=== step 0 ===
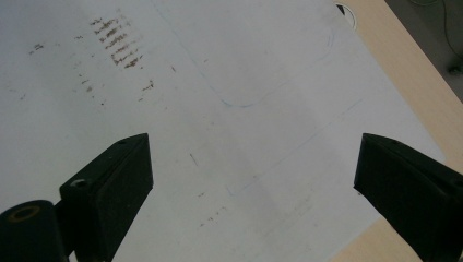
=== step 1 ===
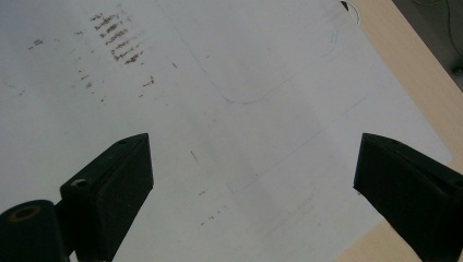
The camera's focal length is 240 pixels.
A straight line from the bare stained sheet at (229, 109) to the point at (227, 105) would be 0.6 cm long.
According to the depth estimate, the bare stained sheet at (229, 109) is 27.8 cm from the camera.
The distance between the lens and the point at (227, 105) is 27.8 cm.
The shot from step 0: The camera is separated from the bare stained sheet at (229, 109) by 28.4 cm.
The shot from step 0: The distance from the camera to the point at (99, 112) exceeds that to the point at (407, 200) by 19.4 cm.
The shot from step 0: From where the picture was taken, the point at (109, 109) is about 26.5 cm away.
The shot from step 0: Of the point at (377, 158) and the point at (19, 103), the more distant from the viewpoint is the point at (19, 103).
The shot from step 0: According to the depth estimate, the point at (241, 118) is 28.4 cm from the camera.
